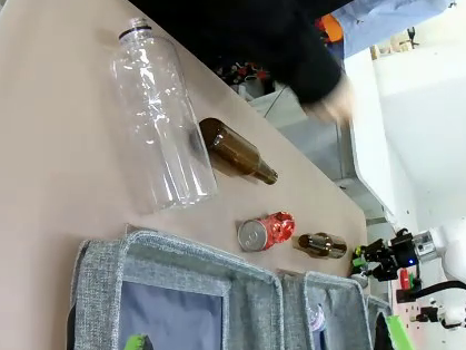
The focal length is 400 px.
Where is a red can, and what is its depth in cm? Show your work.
Location: (259, 234)
Edge pixels: (263, 218), (270, 246)
Span in pixels = √((270 - 263)² + (246 - 218)²) = 29 px
Physical span ≈ 4.5 cm
Distance from the camera = focal length · physical span / span in pixels = 400 · 4.5 / 29 = 62.1 cm
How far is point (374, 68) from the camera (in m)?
2.169
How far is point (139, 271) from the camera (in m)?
0.439
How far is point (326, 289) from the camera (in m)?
0.839
